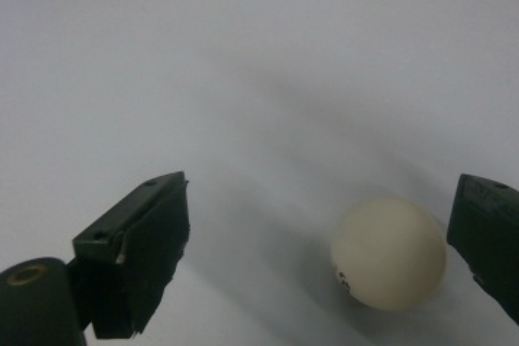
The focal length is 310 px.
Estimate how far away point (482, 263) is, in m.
0.083
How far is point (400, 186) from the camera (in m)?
0.151
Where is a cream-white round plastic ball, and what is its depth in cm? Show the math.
Pixel: (387, 244)
Edge pixels: (348, 212), (428, 293)
Apparent size = √((428 − 348)² + (293 − 212)²) = 114 px
True size ≈ 3.6 cm
Depth = focal length × true size ÷ apparent size = 310 × 3.6 ÷ 114 = 9.8 cm
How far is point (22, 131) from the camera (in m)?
0.171
